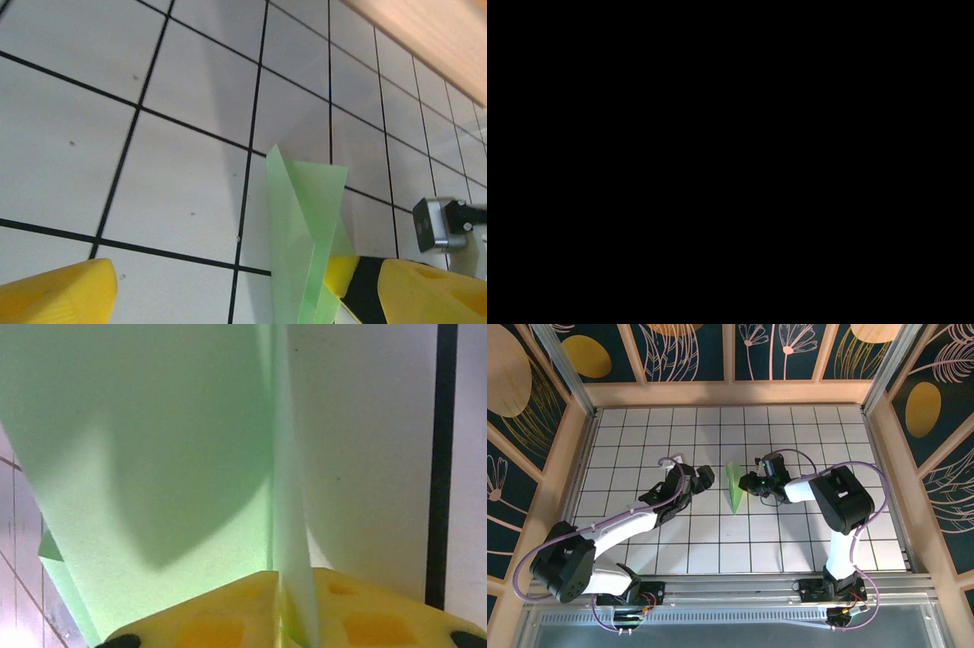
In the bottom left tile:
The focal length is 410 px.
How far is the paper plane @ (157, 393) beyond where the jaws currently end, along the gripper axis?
1.2 in
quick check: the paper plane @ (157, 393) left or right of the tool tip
left
